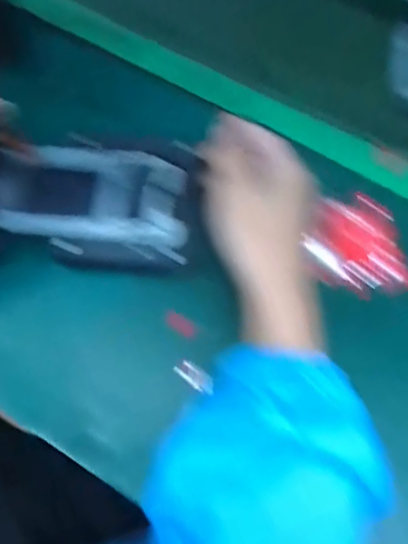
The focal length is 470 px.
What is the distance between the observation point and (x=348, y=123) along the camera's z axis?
1.437 ft

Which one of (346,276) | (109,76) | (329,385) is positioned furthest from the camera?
(109,76)

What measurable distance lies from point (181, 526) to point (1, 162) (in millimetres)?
299

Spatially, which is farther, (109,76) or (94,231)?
(109,76)

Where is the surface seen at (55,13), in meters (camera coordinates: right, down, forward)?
(-0.150, -0.261, 0.478)

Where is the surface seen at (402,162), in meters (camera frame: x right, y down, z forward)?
(0.175, -0.097, 0.413)

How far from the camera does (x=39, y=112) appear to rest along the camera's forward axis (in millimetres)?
415

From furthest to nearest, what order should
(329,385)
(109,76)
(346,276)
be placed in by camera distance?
(109,76) > (346,276) > (329,385)

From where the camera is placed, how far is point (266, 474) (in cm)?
25.4

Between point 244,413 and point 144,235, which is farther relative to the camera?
point 144,235

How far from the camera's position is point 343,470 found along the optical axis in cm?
24.8

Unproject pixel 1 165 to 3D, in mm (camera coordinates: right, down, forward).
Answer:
(-161, -85, 376)

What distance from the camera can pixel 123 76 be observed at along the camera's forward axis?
430 millimetres

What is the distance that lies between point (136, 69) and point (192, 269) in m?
0.207

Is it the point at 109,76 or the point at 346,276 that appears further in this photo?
the point at 109,76

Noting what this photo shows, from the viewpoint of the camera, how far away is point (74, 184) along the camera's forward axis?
372 millimetres

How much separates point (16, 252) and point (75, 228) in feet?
0.162

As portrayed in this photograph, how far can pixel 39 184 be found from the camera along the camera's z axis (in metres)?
0.372

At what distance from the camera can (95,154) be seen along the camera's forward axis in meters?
0.382

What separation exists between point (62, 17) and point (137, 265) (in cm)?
29.0

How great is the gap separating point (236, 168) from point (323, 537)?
239 mm

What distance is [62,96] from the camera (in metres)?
0.421
